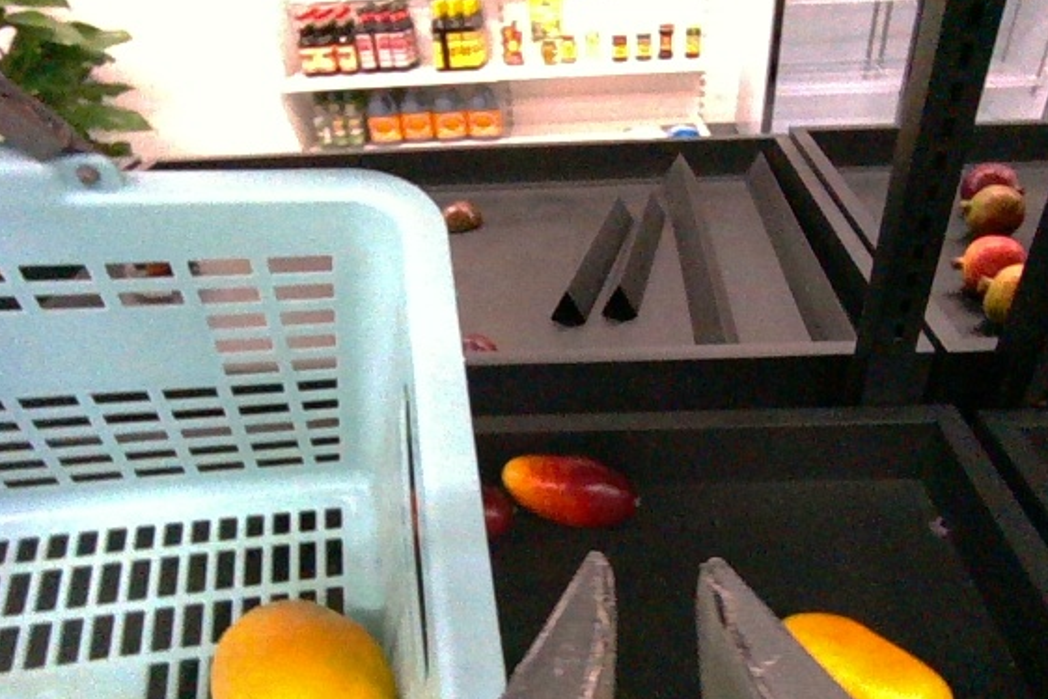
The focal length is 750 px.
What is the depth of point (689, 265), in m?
1.085
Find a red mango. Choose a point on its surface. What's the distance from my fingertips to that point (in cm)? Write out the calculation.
Where the fingertips would meet: pixel (648, 584), depth ≈ 10.0 cm
Red mango: pixel (573, 487), depth ≈ 66.4 cm
Ahead = object depth - fingertip depth = 66.4 - 10.0 = 56.4 cm
Right of the fingertips ≈ -2.3 cm
Down from the fingertips ≈ 4.0 cm
Total distance = √(ahead² + right² + down²) = √(56.4² + (-2.3)² + 4.0²) = 56.6 cm
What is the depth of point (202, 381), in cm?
33.9
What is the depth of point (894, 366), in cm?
71.4
